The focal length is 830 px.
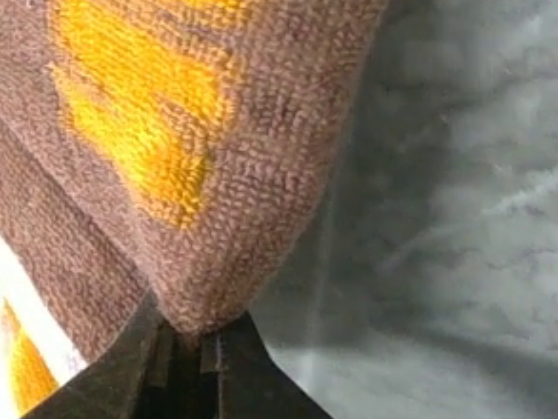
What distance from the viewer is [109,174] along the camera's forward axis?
0.139 metres

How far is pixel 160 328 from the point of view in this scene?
0.121 meters

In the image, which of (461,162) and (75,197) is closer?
(461,162)

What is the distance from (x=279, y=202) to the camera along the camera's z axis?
0.120 meters

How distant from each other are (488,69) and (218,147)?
0.039 m

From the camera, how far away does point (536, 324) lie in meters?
0.126

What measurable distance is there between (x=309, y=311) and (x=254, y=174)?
0.051m

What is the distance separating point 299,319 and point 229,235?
0.158ft

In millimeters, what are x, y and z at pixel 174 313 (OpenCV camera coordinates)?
(-16, 16, 125)

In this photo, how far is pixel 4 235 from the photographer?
0.527ft

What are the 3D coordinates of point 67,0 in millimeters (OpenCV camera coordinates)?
(-35, -34, 135)

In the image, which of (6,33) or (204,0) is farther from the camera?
(6,33)

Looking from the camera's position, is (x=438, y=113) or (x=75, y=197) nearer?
(x=438, y=113)

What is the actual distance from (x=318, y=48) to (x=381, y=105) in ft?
0.081

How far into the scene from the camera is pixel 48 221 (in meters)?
0.157

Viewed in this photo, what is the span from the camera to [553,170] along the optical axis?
116mm

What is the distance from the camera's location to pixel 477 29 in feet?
0.380

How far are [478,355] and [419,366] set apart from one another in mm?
13

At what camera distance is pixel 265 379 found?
0.326ft

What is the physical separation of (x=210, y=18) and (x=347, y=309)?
6.4 centimetres

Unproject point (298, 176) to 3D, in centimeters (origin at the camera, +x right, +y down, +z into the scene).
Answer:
(0.3, -0.5, 11.9)
